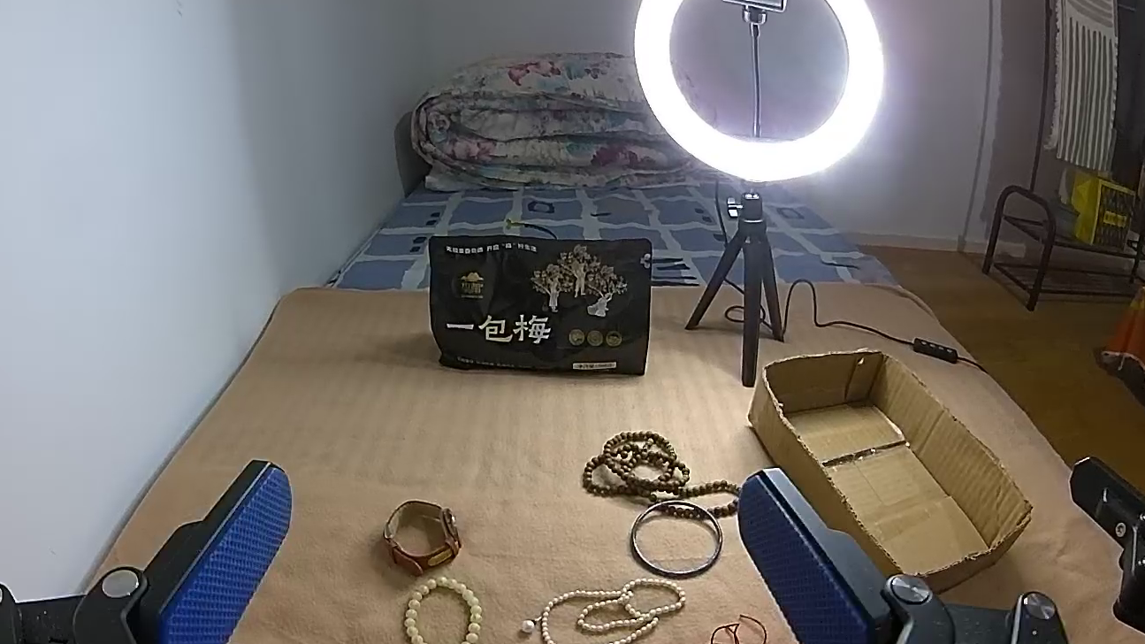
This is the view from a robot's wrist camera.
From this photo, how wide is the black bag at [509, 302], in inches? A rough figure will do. The black bag at [509, 302]: about 5 in.
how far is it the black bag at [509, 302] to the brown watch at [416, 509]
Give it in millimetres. They're about 248 mm apart.
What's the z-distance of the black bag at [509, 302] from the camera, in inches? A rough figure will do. The black bag at [509, 302] sits about 23 in away.
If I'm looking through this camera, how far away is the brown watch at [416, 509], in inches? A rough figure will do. Depth: 16 in.
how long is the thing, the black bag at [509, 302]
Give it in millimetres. Approximately 232 mm.
